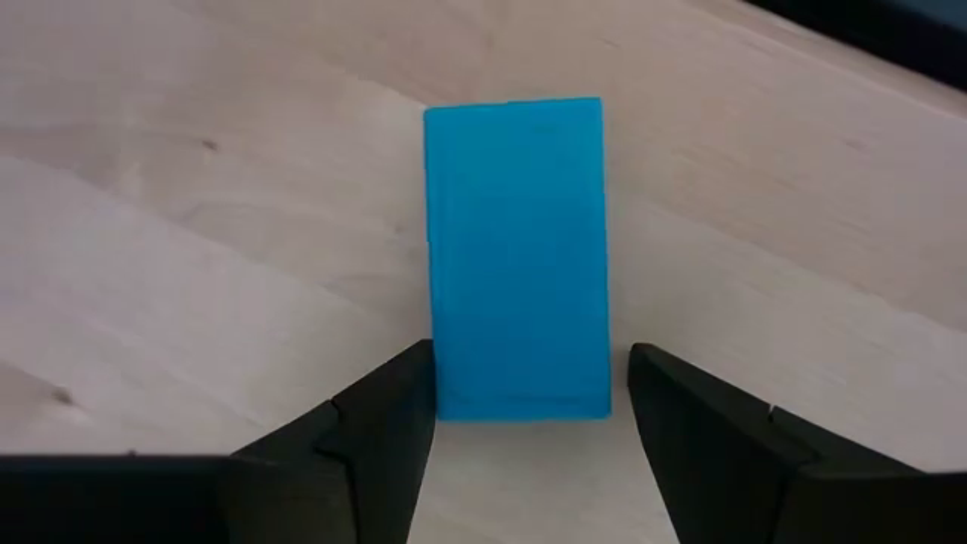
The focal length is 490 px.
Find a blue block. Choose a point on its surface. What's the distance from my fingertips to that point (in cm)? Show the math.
Where the fingertips would meet: at (533, 362), depth: about 11.0 cm
Blue block: at (517, 256), depth: about 9.0 cm
Ahead = object depth - fingertip depth = 9.0 - 11.0 = -2.0 cm
Right of the fingertips: about -0.5 cm
Down from the fingertips: about -2.3 cm
Straight-line distance = sqrt(ahead^2 + right^2 + down^2) = sqrt((-2.0)^2 + (-0.5)^2 + (-2.3)^2) = 3.1 cm
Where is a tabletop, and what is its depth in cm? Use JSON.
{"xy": [183, 227], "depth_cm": 11.0}
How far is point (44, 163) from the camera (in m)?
0.111
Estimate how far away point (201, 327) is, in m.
0.110
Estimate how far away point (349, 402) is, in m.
0.074
